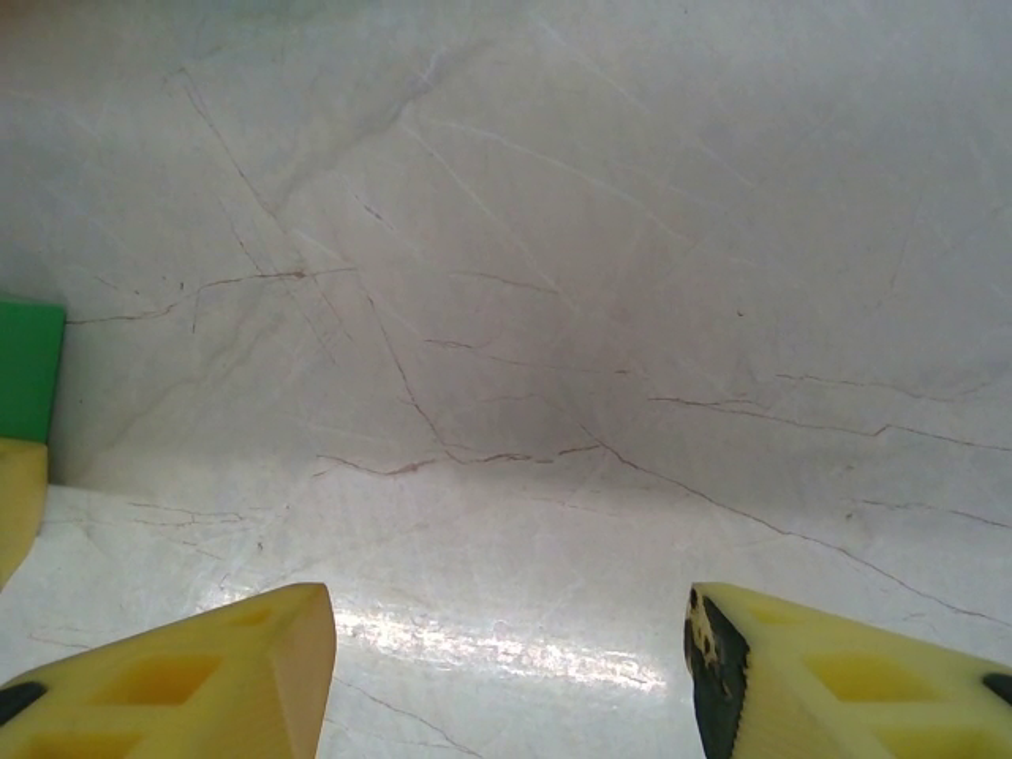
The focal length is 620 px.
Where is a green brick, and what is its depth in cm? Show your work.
Location: (29, 324)
Endpoints: (32, 302), (32, 440)
Span in the image = 440 - 302 = 138 px
True span ≈ 3.5 cm
Depth = focal length · true span / span in the image = 620 · 3.5 / 138 = 15.7 cm
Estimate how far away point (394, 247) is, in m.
0.147
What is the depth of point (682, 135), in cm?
13.7
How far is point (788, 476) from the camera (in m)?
0.138
